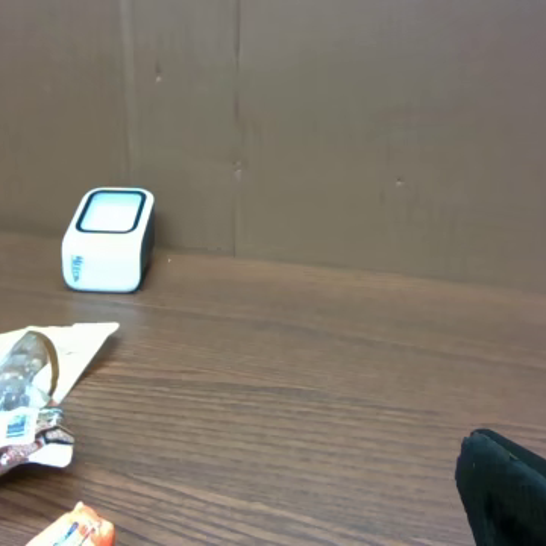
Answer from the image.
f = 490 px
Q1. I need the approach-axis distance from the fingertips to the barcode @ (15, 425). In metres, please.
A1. 0.170 metres.

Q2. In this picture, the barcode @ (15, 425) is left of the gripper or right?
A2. Left.

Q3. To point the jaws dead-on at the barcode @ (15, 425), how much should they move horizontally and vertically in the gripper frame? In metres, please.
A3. 0.135 metres left, 0.147 metres down.

